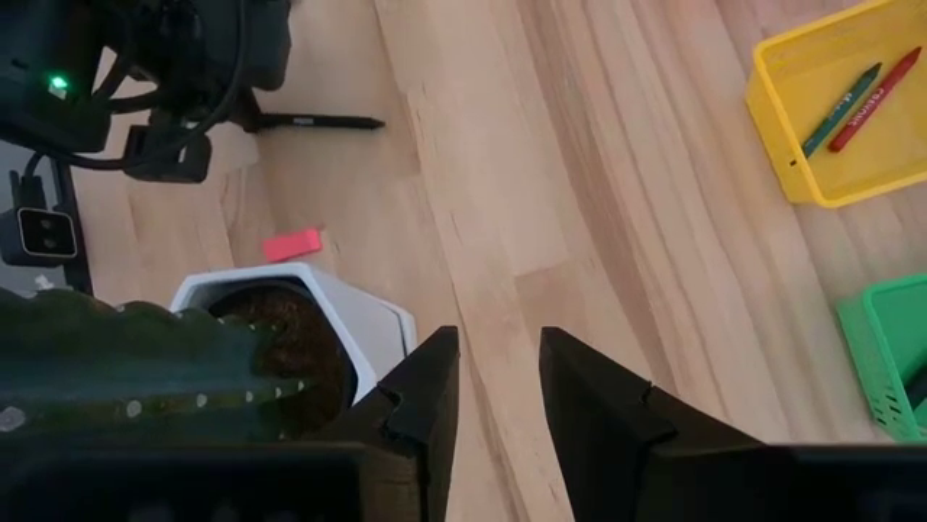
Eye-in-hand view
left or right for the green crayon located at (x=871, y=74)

right

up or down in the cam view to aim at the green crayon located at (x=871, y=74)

up

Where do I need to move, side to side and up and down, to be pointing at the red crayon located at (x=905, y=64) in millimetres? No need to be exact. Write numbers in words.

right: two hundred ninety-nine millimetres, then up: seventy-two millimetres

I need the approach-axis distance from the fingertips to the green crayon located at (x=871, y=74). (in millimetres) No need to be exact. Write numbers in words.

two hundred fifty-eight millimetres

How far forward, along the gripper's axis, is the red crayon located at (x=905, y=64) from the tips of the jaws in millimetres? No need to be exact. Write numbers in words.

two hundred fifty-eight millimetres

